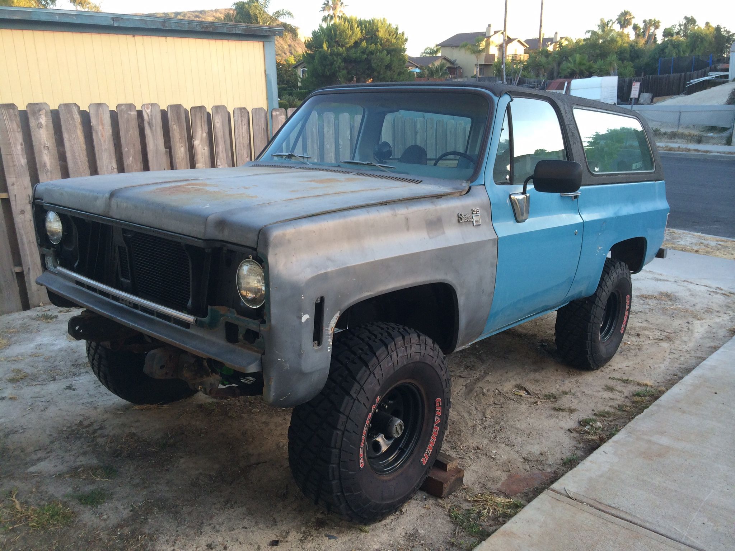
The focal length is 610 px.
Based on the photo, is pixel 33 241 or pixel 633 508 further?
pixel 33 241

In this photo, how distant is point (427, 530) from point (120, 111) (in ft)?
16.7

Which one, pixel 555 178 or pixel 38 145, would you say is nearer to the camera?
pixel 555 178

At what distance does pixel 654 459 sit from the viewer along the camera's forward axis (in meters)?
3.36

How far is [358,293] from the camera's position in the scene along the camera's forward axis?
8.35ft

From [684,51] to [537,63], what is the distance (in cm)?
1161

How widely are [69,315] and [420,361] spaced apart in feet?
13.1

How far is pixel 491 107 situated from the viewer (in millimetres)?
3477

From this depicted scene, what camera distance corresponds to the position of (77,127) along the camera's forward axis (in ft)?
19.2

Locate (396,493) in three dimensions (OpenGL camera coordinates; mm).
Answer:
(135, -1021, -2867)

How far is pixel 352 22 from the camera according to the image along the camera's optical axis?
51.5 metres

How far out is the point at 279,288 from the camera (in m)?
2.25

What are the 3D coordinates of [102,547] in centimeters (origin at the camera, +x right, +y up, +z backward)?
(-115, -118, -265)

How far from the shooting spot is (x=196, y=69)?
11648 mm

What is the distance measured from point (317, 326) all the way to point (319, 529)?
105 cm

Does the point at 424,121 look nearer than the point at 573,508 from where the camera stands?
No

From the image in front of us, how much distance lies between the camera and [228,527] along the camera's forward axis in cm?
282

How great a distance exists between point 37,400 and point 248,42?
9.86 metres

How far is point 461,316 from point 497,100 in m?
1.28

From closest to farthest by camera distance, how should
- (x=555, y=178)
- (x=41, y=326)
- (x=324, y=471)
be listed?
1. (x=324, y=471)
2. (x=555, y=178)
3. (x=41, y=326)

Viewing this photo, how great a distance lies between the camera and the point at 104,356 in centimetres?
365

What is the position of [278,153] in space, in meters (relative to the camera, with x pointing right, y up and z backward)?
(-0.60, 0.83, -4.16)

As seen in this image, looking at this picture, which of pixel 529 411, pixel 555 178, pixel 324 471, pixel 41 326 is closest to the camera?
pixel 324 471
